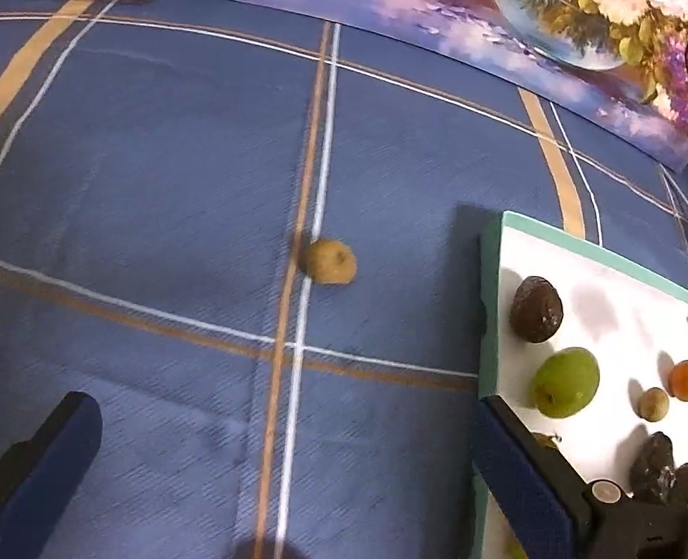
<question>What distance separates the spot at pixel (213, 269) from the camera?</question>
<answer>21.7 cm</answer>
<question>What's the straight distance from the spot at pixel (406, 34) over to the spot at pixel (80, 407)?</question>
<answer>38.5 cm</answer>
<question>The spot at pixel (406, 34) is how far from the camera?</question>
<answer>35.2 cm</answer>
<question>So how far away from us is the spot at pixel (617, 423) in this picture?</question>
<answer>25.8 cm</answer>
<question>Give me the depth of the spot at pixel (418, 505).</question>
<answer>20.0 cm</answer>
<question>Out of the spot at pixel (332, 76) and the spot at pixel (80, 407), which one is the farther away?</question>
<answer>the spot at pixel (332, 76)</answer>
